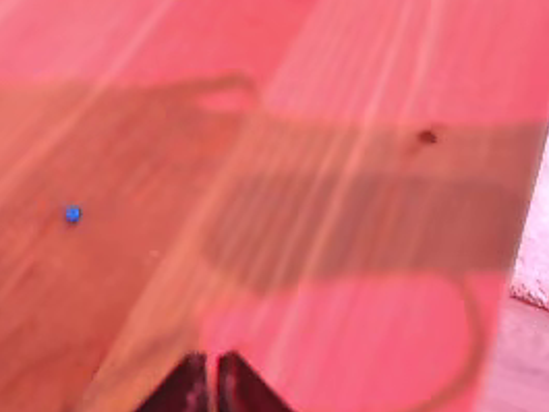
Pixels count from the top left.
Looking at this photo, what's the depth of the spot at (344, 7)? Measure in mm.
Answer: It's 335 mm away.
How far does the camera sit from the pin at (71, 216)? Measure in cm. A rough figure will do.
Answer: Depth: 25 cm.
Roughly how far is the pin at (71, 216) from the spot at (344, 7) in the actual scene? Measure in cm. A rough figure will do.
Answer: Somewhere around 14 cm.
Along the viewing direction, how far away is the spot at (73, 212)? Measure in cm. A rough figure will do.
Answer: 25 cm.
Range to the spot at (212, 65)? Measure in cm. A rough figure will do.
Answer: It's about 30 cm away.
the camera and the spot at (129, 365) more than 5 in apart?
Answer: yes
